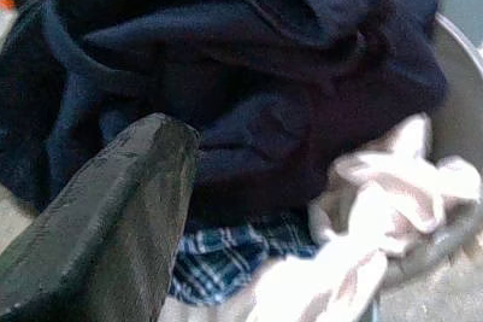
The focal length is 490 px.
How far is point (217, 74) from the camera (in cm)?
27.0
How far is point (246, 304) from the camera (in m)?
0.264
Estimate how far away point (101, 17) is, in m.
0.252
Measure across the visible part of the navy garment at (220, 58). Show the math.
True size ≈ 25.6 cm
Endpoints: (7, 39), (443, 78)
Size in pixels = sqrt((443 - 7)^2 + (78 - 39)^2) = 438 px
